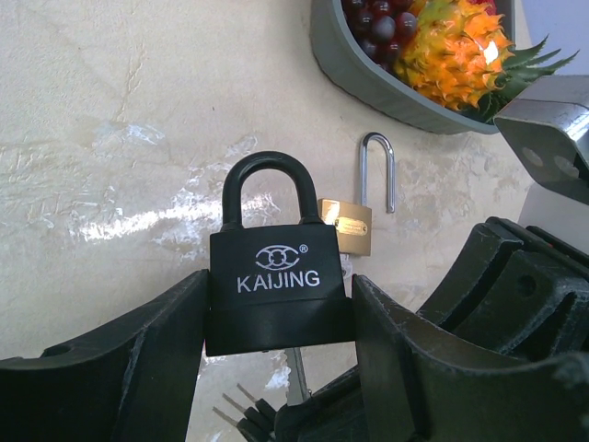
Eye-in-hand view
Seen from the camera, which is farther off, the small brass padlock @ (350, 222) or the black KAIJING padlock @ (274, 277)? Reply in plain English.
As for the small brass padlock @ (350, 222) and the black KAIJING padlock @ (274, 277), the farther away is the small brass padlock.

How long would a straight line from the black KAIJING padlock @ (274, 277) to the small brass padlock @ (350, 222) be? Reply in plain English.
In the real scene, the black KAIJING padlock @ (274, 277) and the small brass padlock @ (350, 222) are separated by 19.2 centimetres, point to point.

Say how far the spot at (188, 168) is from the spot at (392, 239). Reply in plain English.
The spot at (392, 239) lies at a distance from the spot at (188, 168) of about 20.9 centimetres.

